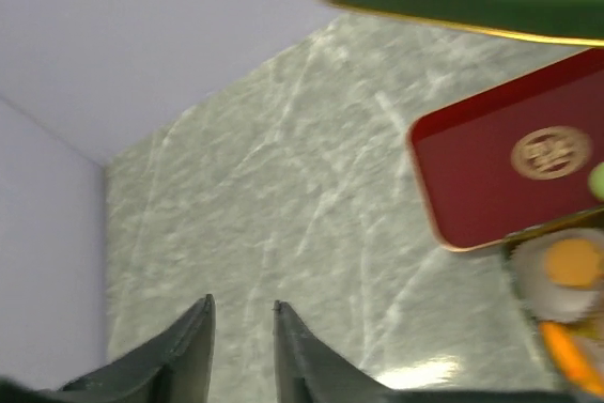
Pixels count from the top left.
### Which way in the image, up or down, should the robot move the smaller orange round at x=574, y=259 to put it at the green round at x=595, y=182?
up

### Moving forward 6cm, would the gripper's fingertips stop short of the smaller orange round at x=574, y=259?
yes

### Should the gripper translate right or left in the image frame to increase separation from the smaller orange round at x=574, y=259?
left

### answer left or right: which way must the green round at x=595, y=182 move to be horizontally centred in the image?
left

